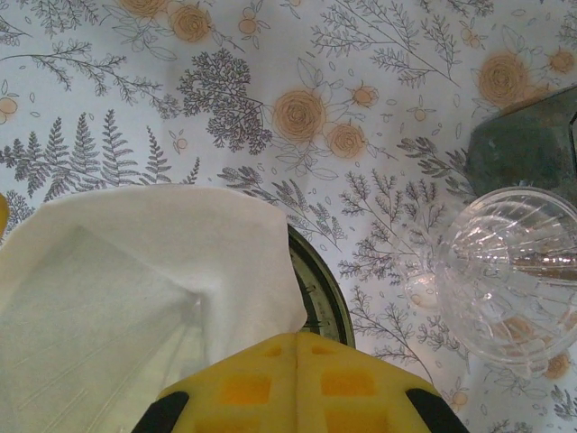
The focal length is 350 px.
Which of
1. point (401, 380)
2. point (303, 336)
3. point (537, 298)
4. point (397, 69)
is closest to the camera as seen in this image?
point (401, 380)

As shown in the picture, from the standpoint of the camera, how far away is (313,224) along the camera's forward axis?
0.903 ft

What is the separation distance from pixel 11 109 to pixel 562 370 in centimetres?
48.6

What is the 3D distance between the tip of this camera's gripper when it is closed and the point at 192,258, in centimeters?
4.4

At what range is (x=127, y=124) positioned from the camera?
26.0cm

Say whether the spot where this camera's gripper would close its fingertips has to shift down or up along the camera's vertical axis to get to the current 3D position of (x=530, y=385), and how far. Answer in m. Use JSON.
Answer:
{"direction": "down", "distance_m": 0.109}

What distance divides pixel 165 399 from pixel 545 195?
229 millimetres

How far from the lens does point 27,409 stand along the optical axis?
0.100 meters

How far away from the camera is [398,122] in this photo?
28.0 cm

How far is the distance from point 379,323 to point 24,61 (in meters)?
0.331

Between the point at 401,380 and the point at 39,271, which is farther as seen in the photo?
the point at 39,271

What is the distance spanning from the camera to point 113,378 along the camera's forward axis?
4.67 inches

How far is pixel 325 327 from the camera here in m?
0.108

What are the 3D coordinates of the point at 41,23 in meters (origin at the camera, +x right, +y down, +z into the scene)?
(-0.181, -0.140, 0.252)

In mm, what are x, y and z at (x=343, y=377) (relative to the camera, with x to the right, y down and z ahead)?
(11, 33, 71)

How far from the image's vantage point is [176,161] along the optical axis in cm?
26.4

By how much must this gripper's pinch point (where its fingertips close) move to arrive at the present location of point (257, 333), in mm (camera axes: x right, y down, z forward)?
(-11, -2, 7)

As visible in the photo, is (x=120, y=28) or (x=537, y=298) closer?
(x=537, y=298)

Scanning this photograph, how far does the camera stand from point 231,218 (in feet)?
0.327

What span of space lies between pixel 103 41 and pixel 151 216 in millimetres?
227

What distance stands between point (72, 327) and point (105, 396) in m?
0.028

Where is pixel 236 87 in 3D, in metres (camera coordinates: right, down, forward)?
(-0.041, -0.097, 0.267)

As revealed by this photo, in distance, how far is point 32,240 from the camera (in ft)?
0.287

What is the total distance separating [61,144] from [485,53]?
33.9 cm

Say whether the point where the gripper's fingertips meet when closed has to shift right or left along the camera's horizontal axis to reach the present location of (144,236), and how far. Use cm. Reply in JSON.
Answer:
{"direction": "left", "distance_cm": 4.4}

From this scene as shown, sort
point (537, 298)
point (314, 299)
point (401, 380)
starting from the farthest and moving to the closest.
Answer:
1. point (537, 298)
2. point (314, 299)
3. point (401, 380)

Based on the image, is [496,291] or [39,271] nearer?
[39,271]
